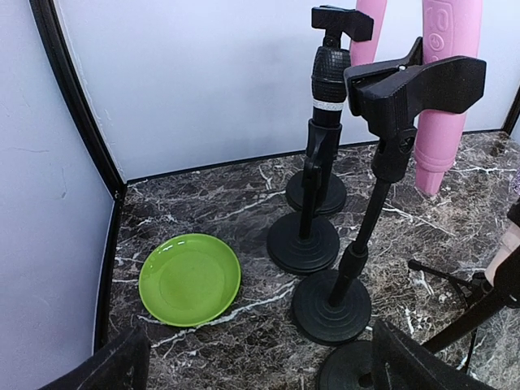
### Does a leftward nudge carry the black tripod stand located at (388, 91) away from the centre or toward the centre of the image?
Toward the centre

### If the camera panned right, would the black tripod stand located at (388, 91)'s distance from the centre of the view grow?
No

